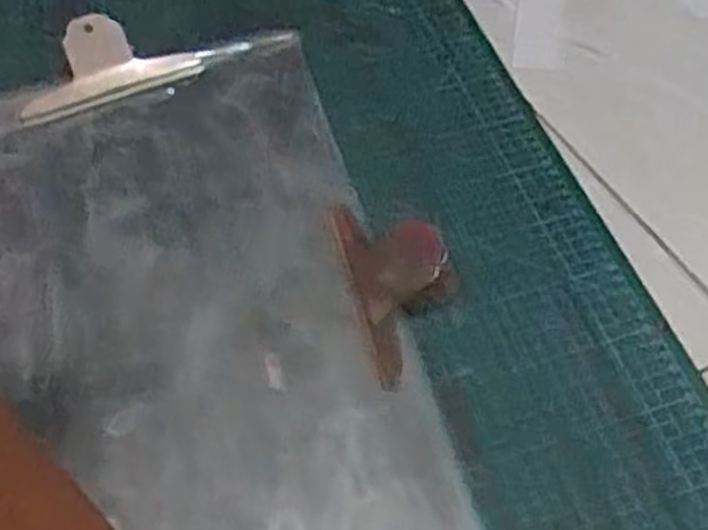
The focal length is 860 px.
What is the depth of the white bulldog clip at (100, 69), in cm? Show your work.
Edge pixels: (19, 117), (201, 61)
Physical size ≈ 14.7 cm
Size in the image = √((201 − 19)² + (117 − 61)²) = 190 px
Depth = focal length × physical size / size in the image = 860 × 14.7 / 190 = 66.5 cm
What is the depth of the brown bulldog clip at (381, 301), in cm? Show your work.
Edge pixels: (341, 206), (395, 388)
Physical size ≈ 12.1 cm
Size in the image = √((395 − 341)² + (388 − 206)²) = 190 px
Depth = focal length × physical size / size in the image = 860 × 12.1 / 190 = 54.8 cm
